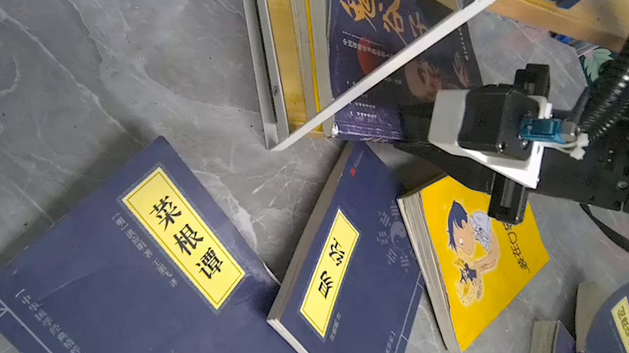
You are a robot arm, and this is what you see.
longest side of the yellow label near (158, 203) (centimeters)	9.1
closer to camera (the yellow label near (158, 203) vs the yellow book near (481, 259))	yellow label
camera depth of the navy book near (141, 293) (centimeters)	25.5
